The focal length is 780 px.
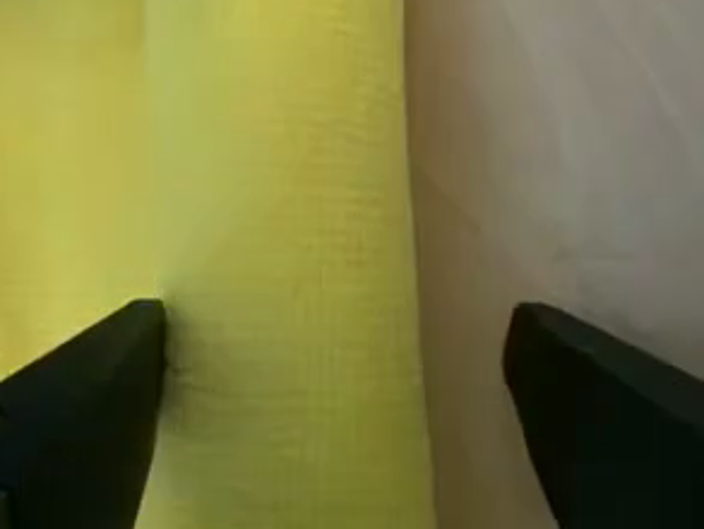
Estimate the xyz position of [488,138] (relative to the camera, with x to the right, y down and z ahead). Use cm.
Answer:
(1.9, -1.8, 11.0)

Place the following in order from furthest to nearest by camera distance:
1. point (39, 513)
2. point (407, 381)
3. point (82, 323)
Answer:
point (82, 323) > point (407, 381) > point (39, 513)

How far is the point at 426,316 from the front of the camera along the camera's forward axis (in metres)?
0.12

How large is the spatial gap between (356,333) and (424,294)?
0.01 metres

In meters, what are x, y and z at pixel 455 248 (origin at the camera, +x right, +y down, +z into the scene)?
(0.014, -0.002, 0.114)

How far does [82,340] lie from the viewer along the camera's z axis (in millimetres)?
87

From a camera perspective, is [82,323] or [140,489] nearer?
[140,489]

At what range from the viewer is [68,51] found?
0.14 meters

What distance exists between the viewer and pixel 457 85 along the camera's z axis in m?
0.11

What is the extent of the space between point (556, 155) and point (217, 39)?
5.1 centimetres

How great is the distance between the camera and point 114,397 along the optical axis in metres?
0.08

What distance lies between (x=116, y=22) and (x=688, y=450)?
0.11 meters

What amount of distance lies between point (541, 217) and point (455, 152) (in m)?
0.01

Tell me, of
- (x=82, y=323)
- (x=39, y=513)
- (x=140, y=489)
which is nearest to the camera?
(x=39, y=513)

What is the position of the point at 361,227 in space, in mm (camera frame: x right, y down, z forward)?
(1, -5, 110)

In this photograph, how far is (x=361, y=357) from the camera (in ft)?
0.36

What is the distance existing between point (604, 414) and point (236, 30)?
0.231 feet

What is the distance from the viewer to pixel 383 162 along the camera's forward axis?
11.1cm

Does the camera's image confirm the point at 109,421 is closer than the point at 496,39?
Yes

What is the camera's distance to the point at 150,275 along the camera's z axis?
138 millimetres

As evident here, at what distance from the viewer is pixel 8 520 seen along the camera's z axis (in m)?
0.06

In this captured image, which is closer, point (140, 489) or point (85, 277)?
point (140, 489)

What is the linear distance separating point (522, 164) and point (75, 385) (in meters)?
0.07
